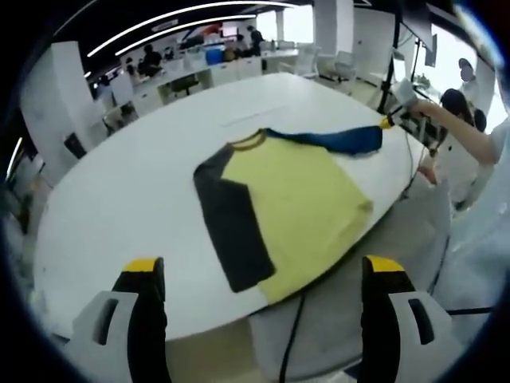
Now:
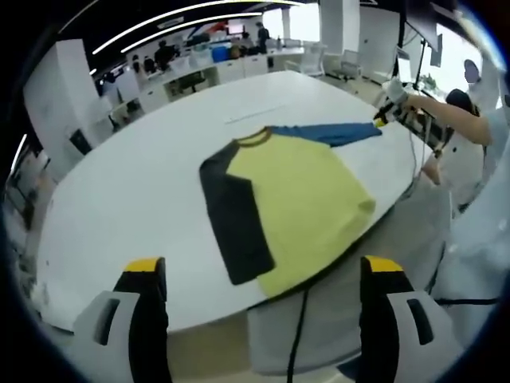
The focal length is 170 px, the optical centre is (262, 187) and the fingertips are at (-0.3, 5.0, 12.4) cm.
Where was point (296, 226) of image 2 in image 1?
[295, 230]
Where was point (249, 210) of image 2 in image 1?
[247, 215]
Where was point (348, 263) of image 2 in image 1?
[348, 266]
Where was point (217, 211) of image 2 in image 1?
[213, 217]
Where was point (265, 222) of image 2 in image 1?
[263, 227]
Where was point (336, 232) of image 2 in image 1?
[335, 235]
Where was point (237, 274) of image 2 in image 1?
[237, 281]
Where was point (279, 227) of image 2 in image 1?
[277, 231]
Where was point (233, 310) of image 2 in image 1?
[234, 318]
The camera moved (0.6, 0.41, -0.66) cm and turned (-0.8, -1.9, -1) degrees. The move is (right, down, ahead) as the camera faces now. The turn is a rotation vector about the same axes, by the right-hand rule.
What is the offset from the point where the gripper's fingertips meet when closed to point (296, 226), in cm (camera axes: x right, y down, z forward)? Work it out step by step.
Same point in image 1: (295, 230)
Lens distortion: small
With the camera's turn undone = (295, 230) rotated by (0.8, 1.9, 1) degrees = (300, 228)
Shift in x = 300 − 296 = 4 px, too small to triangulate
Depth by eye ≈ 33.0 cm
Right of the camera ≈ 7.0 cm
Down from the camera ≈ 7.7 cm
Offset = (right, down, depth) − fingertips = (7.0, 7.7, 33.0) − (-0.3, 5.0, 12.4) = (7.3, 2.7, 20.6) cm
Would the fingertips close on that exact spot? no
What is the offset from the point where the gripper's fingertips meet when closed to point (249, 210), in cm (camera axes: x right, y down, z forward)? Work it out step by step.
Same point in image 1: (247, 215)
Lens distortion: small
With the camera's turn undone = (247, 215) rotated by (0.8, 1.9, 1) degrees = (252, 212)
Shift in x = 252 − 249 = 3 px, too small to triangulate
Depth by eye ≈ 36.0 cm
Right of the camera ≈ -2.6 cm
Down from the camera ≈ 4.8 cm
Offset = (right, down, depth) − fingertips = (-2.6, 4.8, 36.0) − (-0.3, 5.0, 12.4) = (-2.3, -0.2, 23.6) cm
Would the fingertips close on that exact spot? no
